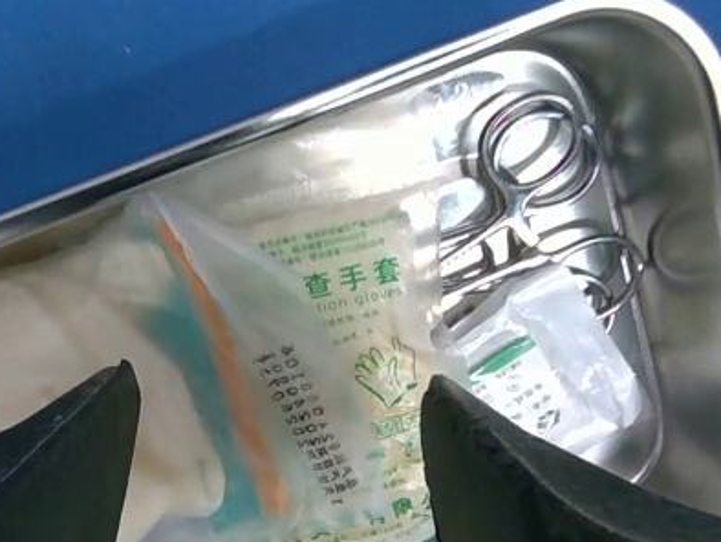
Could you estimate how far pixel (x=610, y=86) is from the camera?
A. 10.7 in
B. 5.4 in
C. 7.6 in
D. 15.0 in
C. 7.6 in
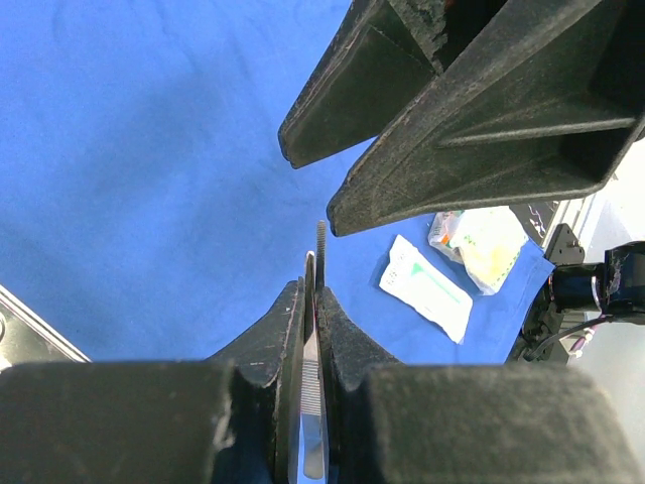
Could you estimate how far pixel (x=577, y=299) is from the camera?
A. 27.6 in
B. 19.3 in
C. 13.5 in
B. 19.3 in
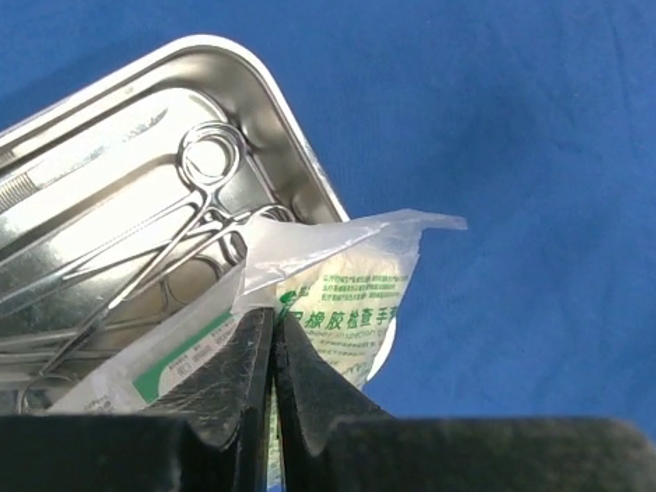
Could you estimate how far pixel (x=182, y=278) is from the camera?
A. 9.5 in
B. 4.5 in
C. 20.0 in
A. 9.5 in
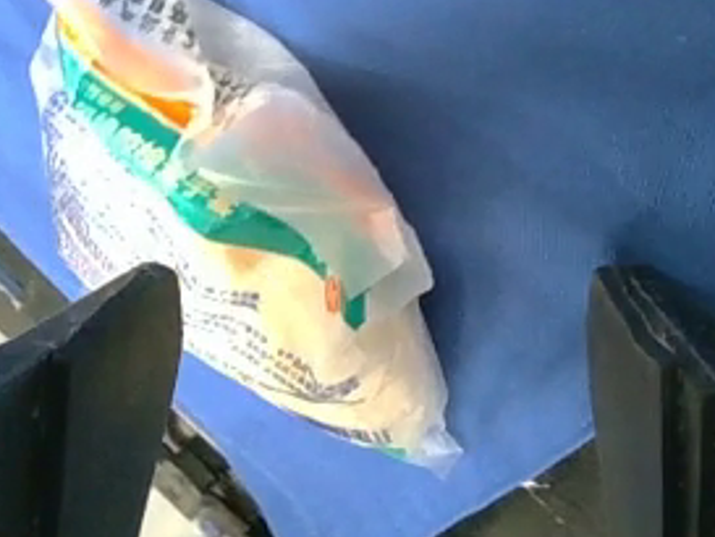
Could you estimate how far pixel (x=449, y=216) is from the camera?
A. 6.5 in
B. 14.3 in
A. 6.5 in
